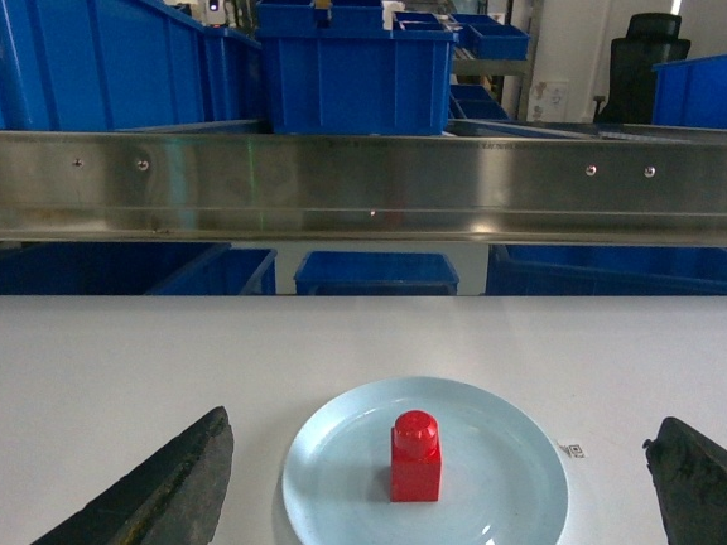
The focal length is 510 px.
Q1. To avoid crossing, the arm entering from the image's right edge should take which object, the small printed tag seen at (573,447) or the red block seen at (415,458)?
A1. The small printed tag.

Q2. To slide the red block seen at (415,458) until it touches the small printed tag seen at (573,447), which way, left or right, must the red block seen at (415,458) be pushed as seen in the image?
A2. Right.

